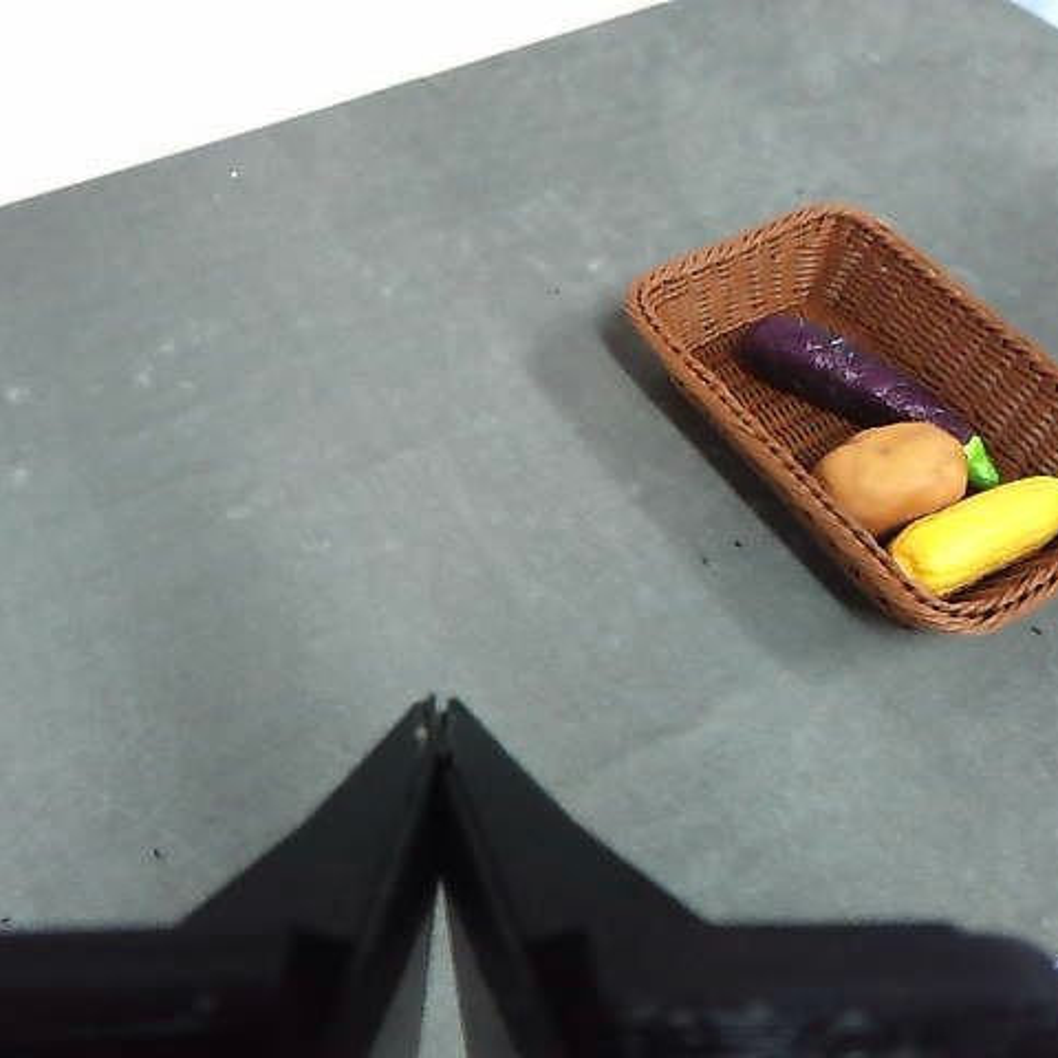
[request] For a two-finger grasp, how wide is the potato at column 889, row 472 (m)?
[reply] About 0.075m
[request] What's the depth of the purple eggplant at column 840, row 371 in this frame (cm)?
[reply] About 60.8cm
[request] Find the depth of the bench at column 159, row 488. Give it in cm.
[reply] About 61.5cm
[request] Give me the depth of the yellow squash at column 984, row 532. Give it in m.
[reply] About 0.525m
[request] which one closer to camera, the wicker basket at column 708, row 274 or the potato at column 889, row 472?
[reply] The potato
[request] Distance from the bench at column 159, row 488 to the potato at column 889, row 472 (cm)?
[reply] About 42.2cm
